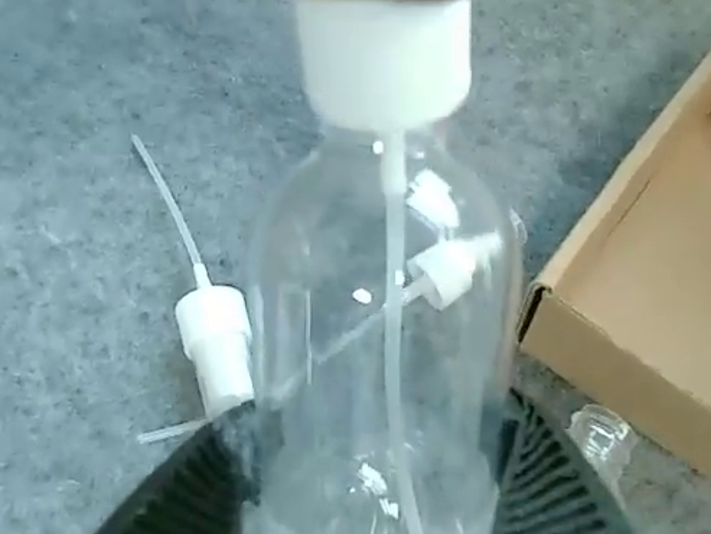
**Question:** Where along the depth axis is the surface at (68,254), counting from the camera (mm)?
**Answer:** 254

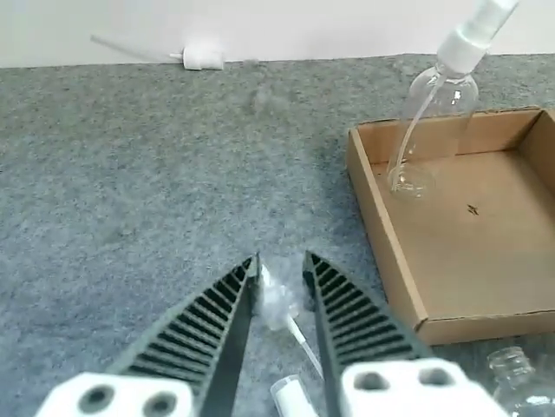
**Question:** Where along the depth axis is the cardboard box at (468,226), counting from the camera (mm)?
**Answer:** 282

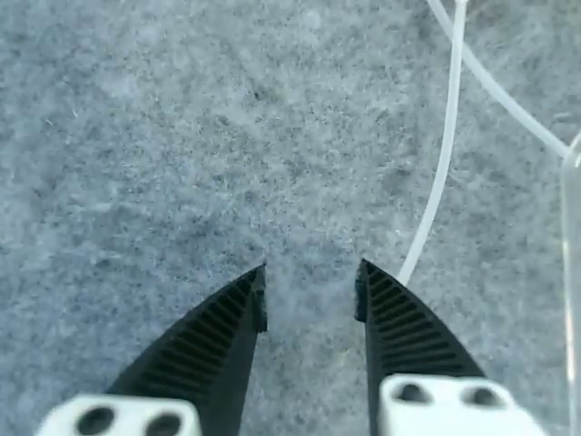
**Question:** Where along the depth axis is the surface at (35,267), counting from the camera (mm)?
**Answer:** 139

